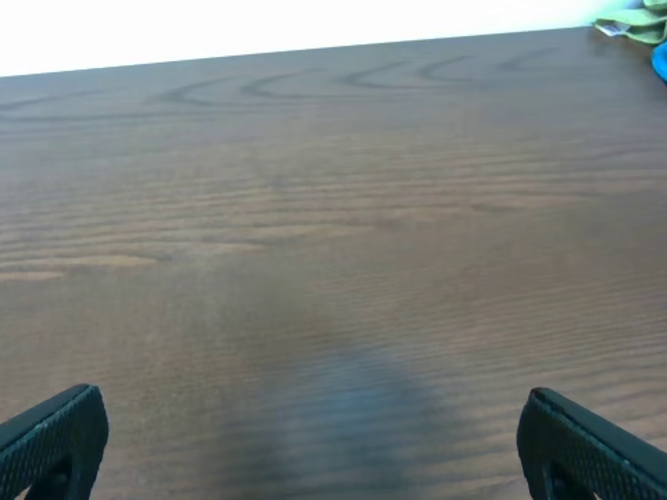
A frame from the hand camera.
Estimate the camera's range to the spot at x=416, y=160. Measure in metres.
0.405

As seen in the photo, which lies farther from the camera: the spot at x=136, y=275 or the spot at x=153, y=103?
spot at x=153, y=103

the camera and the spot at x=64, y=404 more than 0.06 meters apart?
Yes

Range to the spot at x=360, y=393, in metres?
0.245

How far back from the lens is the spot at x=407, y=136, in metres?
0.431

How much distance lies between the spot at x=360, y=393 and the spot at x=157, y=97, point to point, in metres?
0.393

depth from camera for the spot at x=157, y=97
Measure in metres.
0.477

